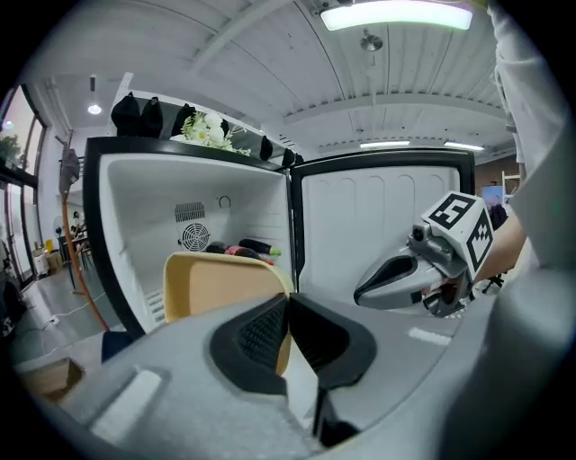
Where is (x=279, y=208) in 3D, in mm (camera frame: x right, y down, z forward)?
(-26, -58, 397)

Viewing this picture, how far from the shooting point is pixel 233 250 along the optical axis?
0.302 meters

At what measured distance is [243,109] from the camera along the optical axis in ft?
5.453

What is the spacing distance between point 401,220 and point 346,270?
175mm

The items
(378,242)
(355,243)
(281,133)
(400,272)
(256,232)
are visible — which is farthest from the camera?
(281,133)

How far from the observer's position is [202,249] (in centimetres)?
36.5

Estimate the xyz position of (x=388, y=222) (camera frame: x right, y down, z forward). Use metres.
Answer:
(0.206, -0.012, 0.243)

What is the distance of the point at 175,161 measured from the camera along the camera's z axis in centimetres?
14.2

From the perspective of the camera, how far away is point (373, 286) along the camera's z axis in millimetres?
145

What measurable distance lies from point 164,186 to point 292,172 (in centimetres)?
31.4

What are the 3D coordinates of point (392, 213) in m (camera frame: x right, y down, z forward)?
(0.212, -0.030, 0.235)

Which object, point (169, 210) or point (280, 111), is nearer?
point (169, 210)

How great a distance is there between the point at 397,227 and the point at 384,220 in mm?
30

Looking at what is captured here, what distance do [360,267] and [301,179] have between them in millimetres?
264

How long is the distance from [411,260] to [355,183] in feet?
0.626

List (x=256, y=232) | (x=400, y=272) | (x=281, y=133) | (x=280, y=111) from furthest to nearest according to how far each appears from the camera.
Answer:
(x=281, y=133), (x=280, y=111), (x=256, y=232), (x=400, y=272)

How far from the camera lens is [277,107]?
6.796ft

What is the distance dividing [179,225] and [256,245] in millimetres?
239

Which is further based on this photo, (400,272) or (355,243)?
(355,243)

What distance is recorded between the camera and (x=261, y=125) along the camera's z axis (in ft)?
6.856

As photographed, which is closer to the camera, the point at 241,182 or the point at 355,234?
the point at 355,234

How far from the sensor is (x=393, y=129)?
2.465m

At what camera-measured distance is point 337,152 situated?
3868 millimetres
